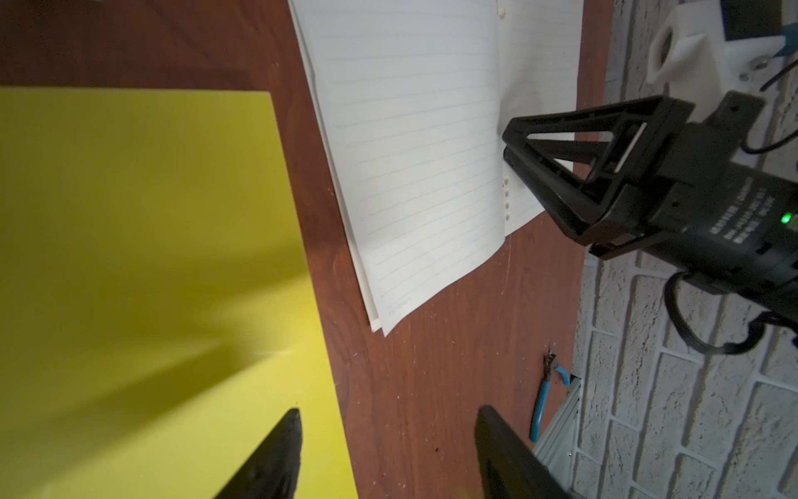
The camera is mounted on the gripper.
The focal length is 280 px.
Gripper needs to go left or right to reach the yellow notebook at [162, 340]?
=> Left
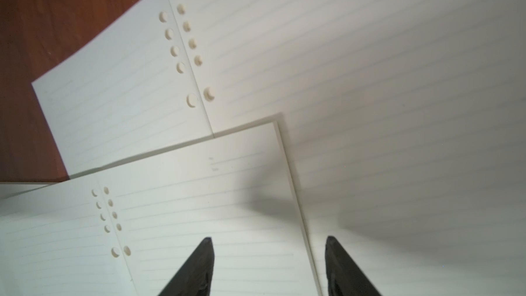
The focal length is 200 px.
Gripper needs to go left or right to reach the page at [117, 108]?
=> Left
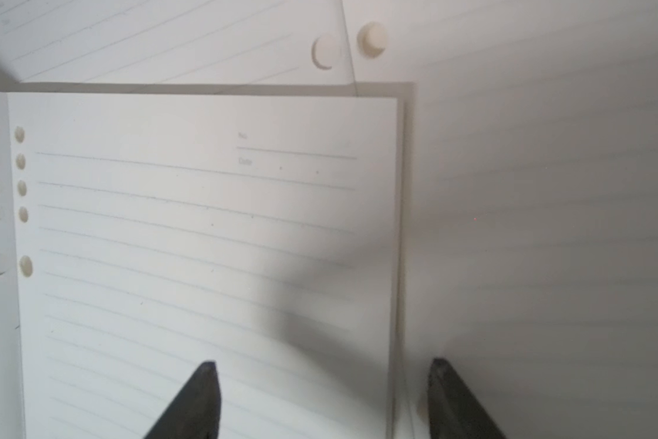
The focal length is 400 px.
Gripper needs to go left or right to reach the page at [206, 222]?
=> Left
